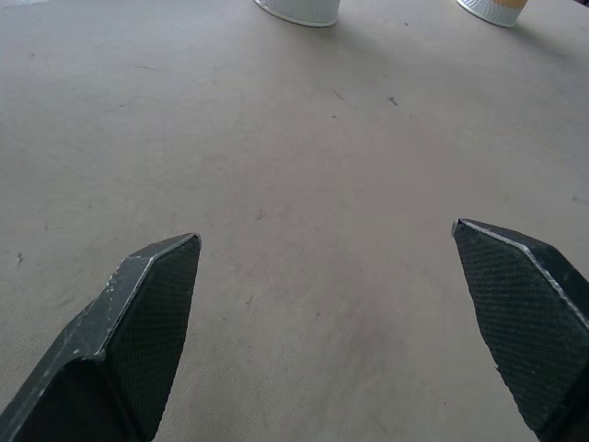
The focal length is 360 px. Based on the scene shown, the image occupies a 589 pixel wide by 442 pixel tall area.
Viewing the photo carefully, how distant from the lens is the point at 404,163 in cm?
19.3

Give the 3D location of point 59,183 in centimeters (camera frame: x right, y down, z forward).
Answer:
(-8.4, -1.4, 12.8)

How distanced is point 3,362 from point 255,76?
6.83 inches

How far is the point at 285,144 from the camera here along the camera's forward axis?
0.177 m

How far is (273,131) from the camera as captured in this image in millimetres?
181

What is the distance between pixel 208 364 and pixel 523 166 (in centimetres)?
21.9

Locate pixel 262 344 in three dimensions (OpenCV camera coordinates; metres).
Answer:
(-0.010, 0.038, 0.113)

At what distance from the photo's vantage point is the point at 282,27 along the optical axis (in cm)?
25.7

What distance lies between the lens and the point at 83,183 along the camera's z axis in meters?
0.131

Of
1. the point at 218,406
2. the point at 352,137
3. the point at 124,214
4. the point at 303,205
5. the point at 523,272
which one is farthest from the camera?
the point at 352,137

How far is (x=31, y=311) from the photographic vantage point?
10.0 cm

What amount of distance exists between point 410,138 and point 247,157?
0.101 metres

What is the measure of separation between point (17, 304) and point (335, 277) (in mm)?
99

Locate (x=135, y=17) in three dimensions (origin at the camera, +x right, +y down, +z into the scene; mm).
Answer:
(-94, -121, 211)

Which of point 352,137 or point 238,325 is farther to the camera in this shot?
point 352,137

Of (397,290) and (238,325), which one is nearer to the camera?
(238,325)

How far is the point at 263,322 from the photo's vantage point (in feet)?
0.385

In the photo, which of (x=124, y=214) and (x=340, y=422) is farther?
(x=124, y=214)

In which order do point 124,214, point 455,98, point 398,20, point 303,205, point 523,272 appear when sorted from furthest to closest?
1. point 398,20
2. point 455,98
3. point 303,205
4. point 124,214
5. point 523,272

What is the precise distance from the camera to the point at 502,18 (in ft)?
1.264

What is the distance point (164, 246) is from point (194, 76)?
5.39 inches

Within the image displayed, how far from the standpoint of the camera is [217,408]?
3.84 inches
